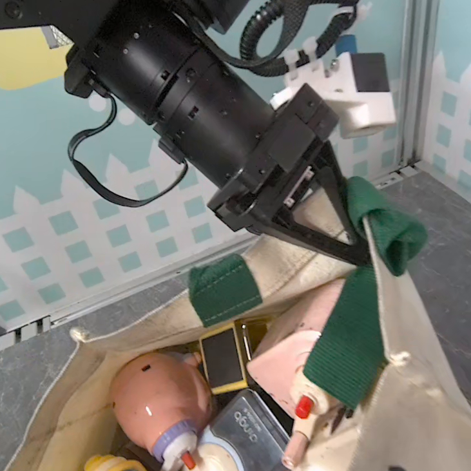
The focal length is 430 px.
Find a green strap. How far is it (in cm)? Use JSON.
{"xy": [224, 291], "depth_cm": 25.1}
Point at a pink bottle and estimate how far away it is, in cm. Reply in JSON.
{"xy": [160, 390], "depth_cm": 31.4}
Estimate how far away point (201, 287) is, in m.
0.24
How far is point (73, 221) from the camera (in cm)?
60.4
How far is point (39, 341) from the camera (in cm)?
56.8
